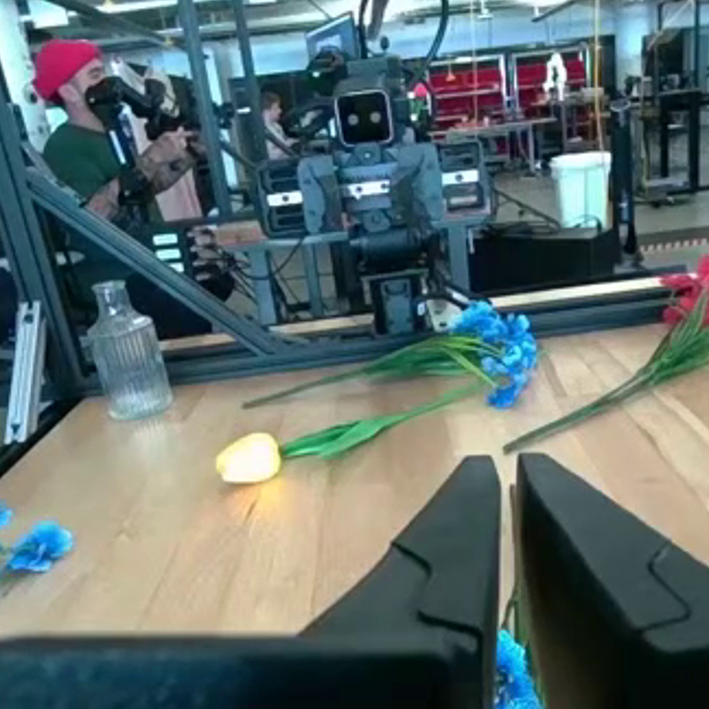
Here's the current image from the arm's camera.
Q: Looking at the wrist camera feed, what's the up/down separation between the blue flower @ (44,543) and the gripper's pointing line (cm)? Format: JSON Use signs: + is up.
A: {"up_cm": -21.1}
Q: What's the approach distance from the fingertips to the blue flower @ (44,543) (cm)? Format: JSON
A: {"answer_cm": 29.4}
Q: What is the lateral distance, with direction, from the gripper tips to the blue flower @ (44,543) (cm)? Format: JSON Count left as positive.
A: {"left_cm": 25.7}
